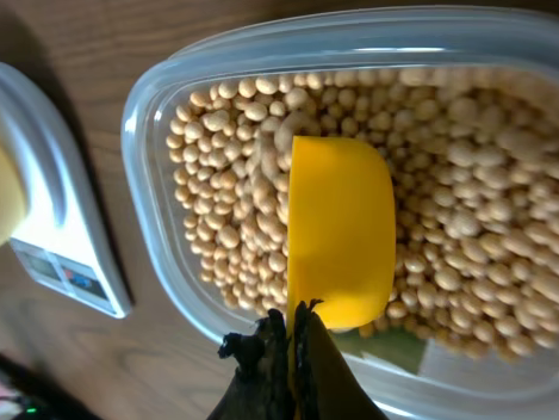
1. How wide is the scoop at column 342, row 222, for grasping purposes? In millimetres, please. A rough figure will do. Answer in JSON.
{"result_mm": 32}
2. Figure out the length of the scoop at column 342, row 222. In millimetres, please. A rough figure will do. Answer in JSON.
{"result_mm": 59}
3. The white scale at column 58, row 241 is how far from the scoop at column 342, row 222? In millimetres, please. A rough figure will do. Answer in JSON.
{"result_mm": 297}
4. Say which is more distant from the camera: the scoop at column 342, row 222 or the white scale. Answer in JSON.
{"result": "white scale"}
